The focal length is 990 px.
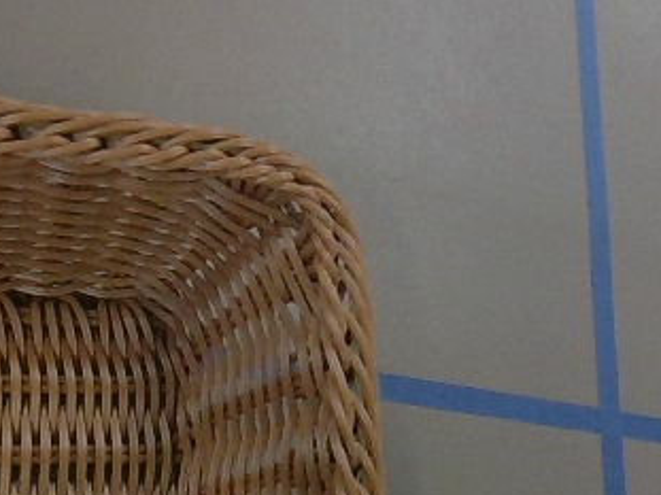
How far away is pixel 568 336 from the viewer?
0.371 metres

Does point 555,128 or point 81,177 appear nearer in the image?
point 81,177

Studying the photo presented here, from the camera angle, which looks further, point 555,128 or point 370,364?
point 555,128

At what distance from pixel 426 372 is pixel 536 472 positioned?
0.173 feet

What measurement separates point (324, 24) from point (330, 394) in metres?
0.164

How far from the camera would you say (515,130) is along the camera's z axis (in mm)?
393

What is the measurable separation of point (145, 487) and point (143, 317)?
0.051 meters

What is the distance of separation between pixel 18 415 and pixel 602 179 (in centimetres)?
24.8

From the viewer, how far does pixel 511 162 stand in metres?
0.387

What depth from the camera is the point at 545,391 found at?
0.359 meters

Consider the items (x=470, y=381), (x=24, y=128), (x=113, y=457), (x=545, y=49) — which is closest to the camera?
(x=24, y=128)

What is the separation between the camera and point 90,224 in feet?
0.881

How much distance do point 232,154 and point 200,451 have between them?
0.089m

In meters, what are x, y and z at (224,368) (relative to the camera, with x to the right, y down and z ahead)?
(-0.032, 0.036, 0.291)

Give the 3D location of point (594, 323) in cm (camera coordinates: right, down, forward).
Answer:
(9.7, 2.9, 37.8)

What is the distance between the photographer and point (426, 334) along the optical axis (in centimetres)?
34.4

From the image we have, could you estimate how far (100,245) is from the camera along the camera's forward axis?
27.7 centimetres

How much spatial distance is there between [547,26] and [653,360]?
14.0cm

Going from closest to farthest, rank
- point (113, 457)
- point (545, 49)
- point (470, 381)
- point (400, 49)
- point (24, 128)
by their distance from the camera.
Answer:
point (24, 128), point (113, 457), point (470, 381), point (400, 49), point (545, 49)

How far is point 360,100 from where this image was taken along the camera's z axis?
0.367m

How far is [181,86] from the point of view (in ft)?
1.105

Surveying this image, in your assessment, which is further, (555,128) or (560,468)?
(555,128)

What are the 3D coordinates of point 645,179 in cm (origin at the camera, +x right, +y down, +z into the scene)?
(12.5, -2.6, 41.4)
